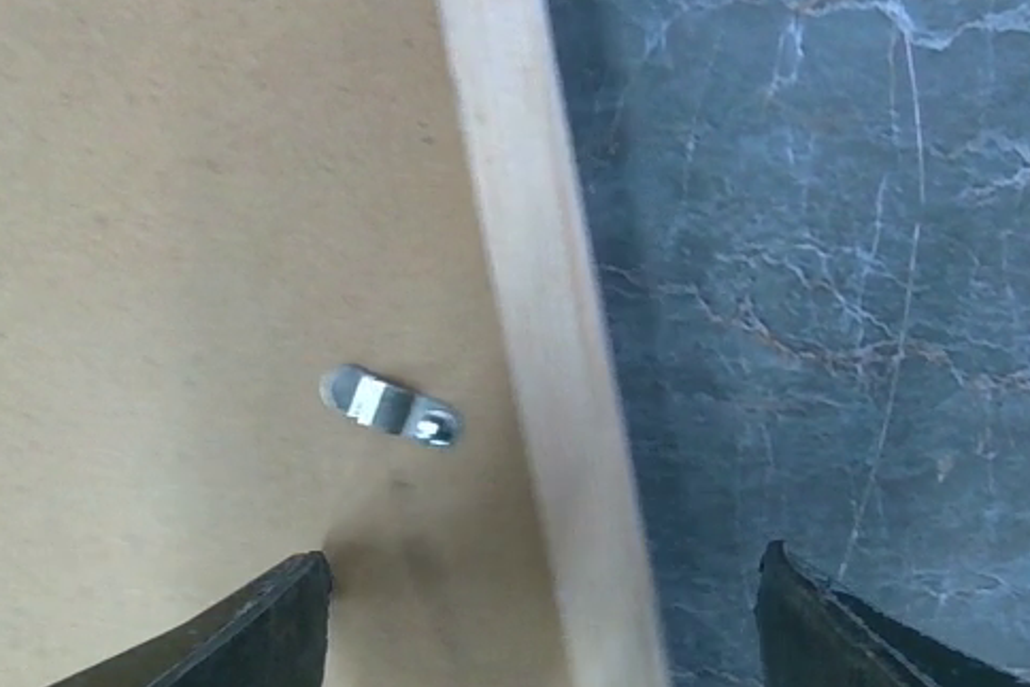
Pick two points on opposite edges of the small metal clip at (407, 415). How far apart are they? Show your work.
Physical size ~ 2.5 cm
Opposite edges: (322, 379), (457, 437)
Apparent size = sqrt((457 - 322)**2 + (437 - 379)**2) = 147 px
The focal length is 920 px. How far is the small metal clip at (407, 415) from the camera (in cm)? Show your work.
Depth = focal length * physical size / apparent size = 920 * 2.5 / 147 = 15.6 cm
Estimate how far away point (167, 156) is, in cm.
15.4
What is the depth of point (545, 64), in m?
0.146
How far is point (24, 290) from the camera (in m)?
0.158
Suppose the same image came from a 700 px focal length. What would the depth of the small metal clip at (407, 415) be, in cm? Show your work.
Depth = focal length * physical size / apparent size = 700 * 2.5 / 147 = 11.9 cm
